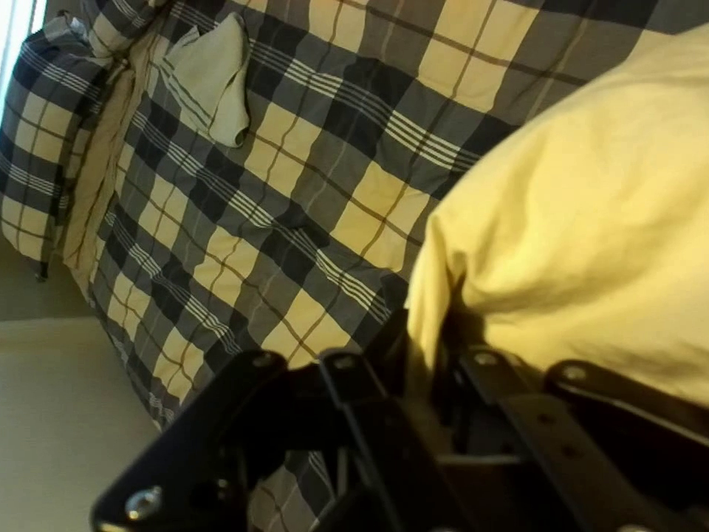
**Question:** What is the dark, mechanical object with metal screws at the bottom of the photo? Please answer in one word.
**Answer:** Gripper

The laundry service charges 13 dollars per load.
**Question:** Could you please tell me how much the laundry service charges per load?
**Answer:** The laundry service charges 13 dollars per load.

**Question:** What distance separates the spot at pixel column 176, row 69 from the camera?
**Answer:** 123 centimetres.

**Question:** From this vantage point, how far off is the spot at pixel column 255, row 159?
**Answer:** 114 centimetres.

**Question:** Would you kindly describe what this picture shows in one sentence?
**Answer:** The picture shows a bed with checked bedding and a small pale cloth lying on it, while a black gripper in the foreground grasps a large piece of yellow fabric.

**Question:** What's the z-distance of the plaid pillow @ column 41, row 148 from the camera?
**Answer:** 139 centimetres.

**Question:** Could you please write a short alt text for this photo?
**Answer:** A black gripper holds yellow fabric above a plaid bedspread.

**Question:** Could you work out the distance between the plaid pillow @ column 41, row 148 and the pale cloth @ column 214, row 85?
**Answer:** 58 centimetres.

